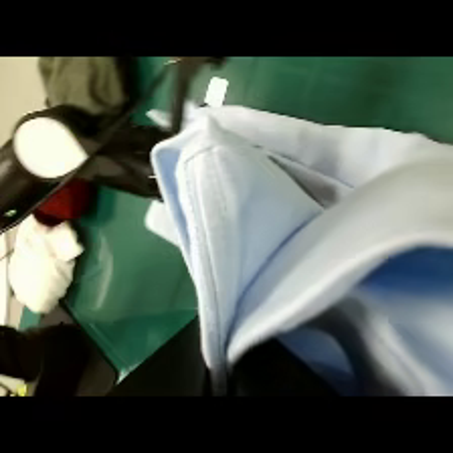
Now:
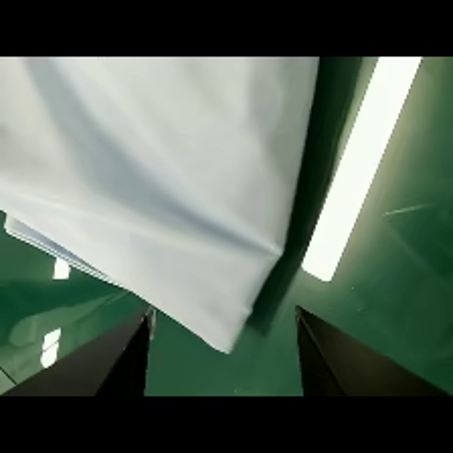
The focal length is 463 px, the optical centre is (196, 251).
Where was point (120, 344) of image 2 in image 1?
on the gripper
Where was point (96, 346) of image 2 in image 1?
on the gripper
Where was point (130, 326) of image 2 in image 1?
on the gripper
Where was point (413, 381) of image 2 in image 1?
on the gripper
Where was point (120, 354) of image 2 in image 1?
on the gripper
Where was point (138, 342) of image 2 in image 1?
on the gripper
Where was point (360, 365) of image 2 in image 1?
on the gripper
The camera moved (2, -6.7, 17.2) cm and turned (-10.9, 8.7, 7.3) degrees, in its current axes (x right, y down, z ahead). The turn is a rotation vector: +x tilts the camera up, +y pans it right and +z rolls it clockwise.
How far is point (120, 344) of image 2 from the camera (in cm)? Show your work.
Match in image 1: it moves with the camera, so can't triangulate
Estimated depth ≈ 13.3 cm
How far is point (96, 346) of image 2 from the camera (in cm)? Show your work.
Match in image 1: it moves with the camera, so can't triangulate
Estimated depth ≈ 13.1 cm
